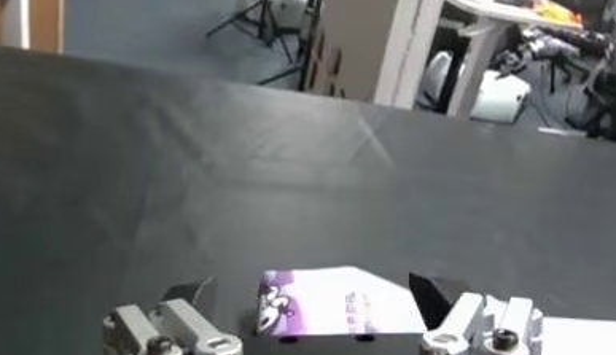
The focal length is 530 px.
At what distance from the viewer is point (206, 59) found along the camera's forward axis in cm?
285.4

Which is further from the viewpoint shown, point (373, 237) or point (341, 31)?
point (341, 31)

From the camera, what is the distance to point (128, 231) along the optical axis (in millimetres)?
313

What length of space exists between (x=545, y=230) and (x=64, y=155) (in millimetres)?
371

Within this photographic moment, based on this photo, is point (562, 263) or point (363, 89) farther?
point (363, 89)

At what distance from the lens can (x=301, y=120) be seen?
1.639ft

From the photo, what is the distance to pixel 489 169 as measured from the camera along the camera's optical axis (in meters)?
0.49

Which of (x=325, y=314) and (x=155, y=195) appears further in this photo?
(x=155, y=195)

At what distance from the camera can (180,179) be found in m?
0.37

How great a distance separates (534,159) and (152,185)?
0.39 meters

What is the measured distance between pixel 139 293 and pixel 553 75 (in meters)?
4.28

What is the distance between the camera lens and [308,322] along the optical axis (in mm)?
265

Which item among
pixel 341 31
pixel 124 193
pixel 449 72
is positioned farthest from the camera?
pixel 449 72

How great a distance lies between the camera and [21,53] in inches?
19.40

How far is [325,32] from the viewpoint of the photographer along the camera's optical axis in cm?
179.9

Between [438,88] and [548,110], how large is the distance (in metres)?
0.87

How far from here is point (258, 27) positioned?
3.32 m

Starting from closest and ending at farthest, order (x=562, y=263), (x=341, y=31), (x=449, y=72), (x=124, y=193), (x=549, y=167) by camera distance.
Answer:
(x=124, y=193) → (x=562, y=263) → (x=549, y=167) → (x=341, y=31) → (x=449, y=72)

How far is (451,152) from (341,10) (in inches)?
48.02

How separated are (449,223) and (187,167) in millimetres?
202

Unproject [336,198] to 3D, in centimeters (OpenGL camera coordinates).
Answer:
(2.1, -1.5, -39.6)

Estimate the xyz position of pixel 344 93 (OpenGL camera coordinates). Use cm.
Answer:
(10.9, 25.4, -157.3)

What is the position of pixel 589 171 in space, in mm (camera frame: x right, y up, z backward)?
(293, 7, -549)
